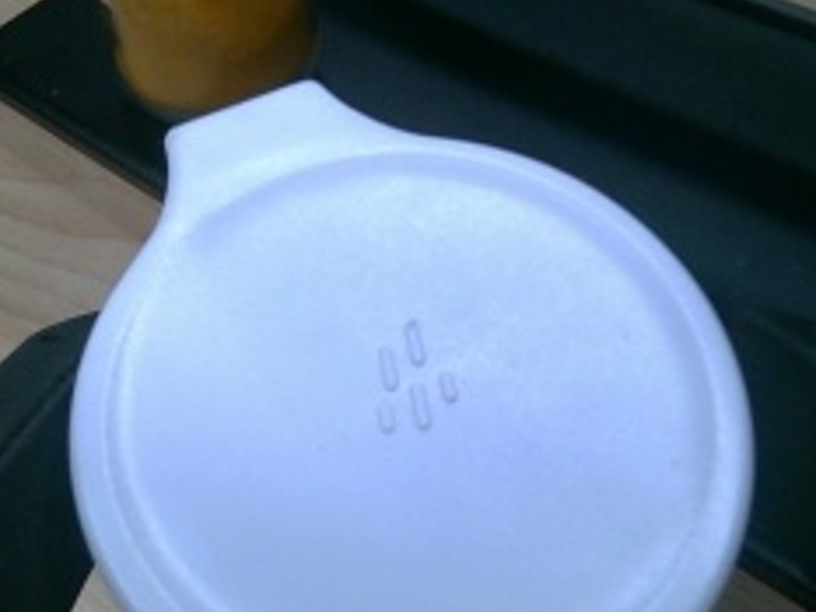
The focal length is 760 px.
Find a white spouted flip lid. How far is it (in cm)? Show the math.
Location: (411, 421)
Edge pixels: (97, 332), (734, 556)
Span in pixels = √((734 - 97)² + (556 - 332)²) = 675 px
Physical span ≈ 5.4 cm
Distance = focal length · physical span / span in pixels = 760 · 5.4 / 675 = 6.1 cm
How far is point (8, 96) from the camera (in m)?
0.257
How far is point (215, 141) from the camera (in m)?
0.075
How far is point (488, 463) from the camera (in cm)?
6.1
